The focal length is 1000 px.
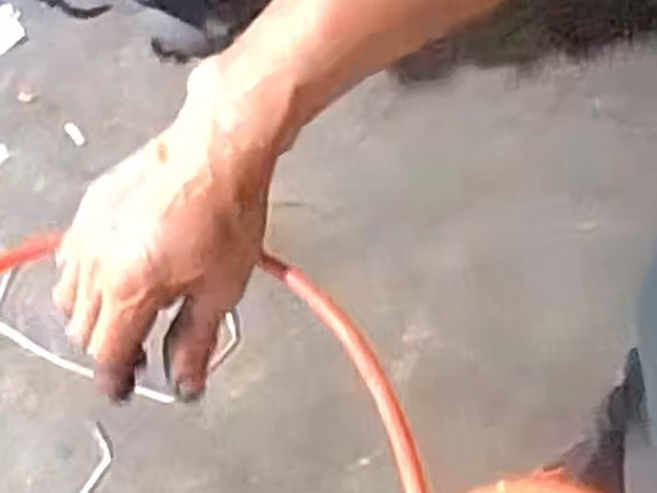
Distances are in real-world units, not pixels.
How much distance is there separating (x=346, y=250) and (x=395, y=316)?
0.124 metres

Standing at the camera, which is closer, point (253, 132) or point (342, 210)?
point (253, 132)

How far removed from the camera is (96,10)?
1484 millimetres

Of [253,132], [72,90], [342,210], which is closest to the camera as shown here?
[253,132]

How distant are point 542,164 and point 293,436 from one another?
0.505 m

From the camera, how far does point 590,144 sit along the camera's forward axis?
4.639 feet

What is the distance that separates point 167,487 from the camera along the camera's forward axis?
1349 mm

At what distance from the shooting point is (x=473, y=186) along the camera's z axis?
138.7cm

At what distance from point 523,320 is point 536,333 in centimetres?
2.7

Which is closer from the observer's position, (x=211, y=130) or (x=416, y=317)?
(x=211, y=130)

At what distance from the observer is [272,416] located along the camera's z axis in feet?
4.437

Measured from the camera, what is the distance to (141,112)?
5.367 ft

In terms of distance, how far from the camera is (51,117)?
1645mm

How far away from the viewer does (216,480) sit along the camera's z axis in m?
1.350

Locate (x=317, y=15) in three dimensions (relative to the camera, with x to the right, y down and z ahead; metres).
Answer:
(-0.005, -0.102, 0.441)

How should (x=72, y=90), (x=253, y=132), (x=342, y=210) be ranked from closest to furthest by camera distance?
(x=253, y=132)
(x=342, y=210)
(x=72, y=90)

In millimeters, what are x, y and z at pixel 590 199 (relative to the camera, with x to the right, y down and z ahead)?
(370, -67, 1443)

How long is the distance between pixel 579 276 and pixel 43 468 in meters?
0.823

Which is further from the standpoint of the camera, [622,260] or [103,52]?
[103,52]

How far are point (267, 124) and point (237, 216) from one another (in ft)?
0.146

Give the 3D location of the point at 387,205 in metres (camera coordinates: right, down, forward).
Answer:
(0.080, -0.055, 1.363)

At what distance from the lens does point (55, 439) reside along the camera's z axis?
1455 mm

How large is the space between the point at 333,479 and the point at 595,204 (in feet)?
1.755
